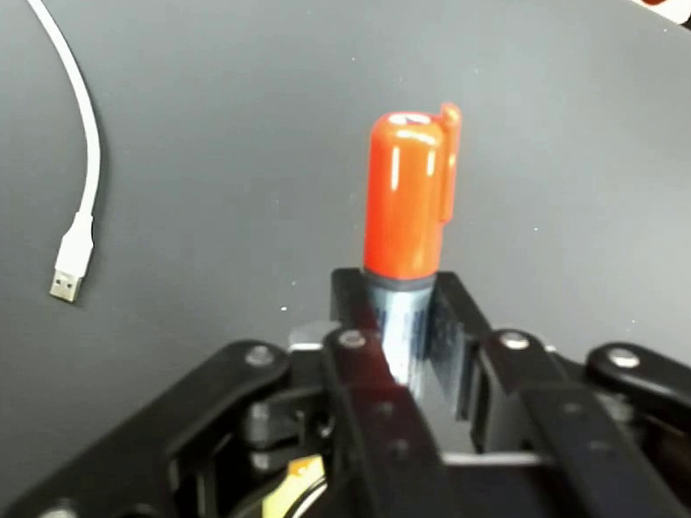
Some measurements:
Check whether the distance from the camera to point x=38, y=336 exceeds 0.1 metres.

Yes

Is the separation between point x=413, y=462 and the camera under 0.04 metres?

No

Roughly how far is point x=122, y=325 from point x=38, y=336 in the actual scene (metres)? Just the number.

0.039

